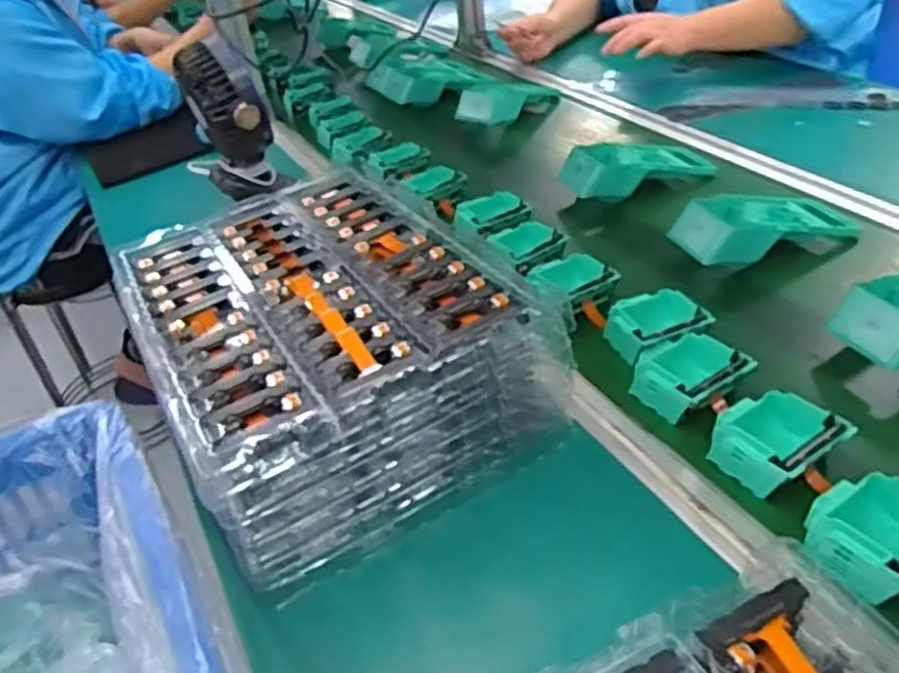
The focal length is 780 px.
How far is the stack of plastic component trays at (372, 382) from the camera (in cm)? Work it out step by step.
Endpoints: (191, 483), (540, 290)
Real span ≈ 34.8 cm
Apparent span = √((540 - 191)² + (483 - 290)²) = 399 px
Distance from the camera = focal length · real span / apparent span = 780 · 34.8 / 399 = 68.0 cm
